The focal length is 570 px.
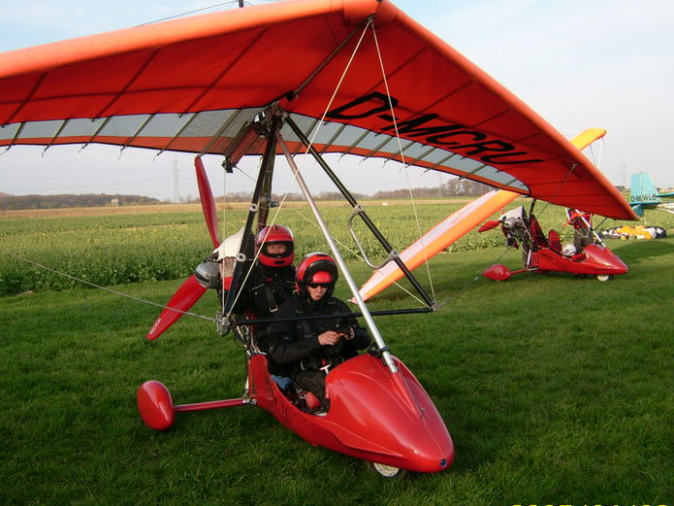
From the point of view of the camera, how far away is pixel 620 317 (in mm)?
7589

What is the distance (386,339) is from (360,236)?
14.3m

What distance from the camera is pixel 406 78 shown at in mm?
3907

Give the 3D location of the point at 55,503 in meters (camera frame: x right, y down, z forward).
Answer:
(-1.60, 1.42, 3.16)

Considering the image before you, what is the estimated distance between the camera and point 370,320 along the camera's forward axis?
11.2 feet

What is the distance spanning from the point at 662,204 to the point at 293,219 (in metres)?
18.9

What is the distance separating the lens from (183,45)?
2.94m

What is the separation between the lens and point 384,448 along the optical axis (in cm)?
304

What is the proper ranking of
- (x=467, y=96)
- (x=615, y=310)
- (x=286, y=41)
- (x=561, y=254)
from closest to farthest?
(x=286, y=41)
(x=467, y=96)
(x=615, y=310)
(x=561, y=254)

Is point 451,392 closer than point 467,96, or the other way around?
point 467,96

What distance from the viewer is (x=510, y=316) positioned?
8030 mm

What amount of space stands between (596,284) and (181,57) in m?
9.35

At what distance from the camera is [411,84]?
4004 millimetres

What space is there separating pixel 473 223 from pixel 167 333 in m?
6.02

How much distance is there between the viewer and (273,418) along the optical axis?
4386 mm

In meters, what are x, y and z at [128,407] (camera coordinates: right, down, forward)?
(-1.75, 1.29, 4.70)

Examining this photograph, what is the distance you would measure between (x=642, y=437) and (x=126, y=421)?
3693 mm

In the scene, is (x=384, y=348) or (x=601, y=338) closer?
(x=384, y=348)

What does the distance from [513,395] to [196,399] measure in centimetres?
270

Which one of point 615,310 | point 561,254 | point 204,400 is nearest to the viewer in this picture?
point 204,400

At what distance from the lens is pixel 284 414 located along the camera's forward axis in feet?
12.4

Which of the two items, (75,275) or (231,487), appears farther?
(75,275)

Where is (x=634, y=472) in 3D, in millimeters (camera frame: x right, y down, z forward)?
(1734, 1279, 3364)
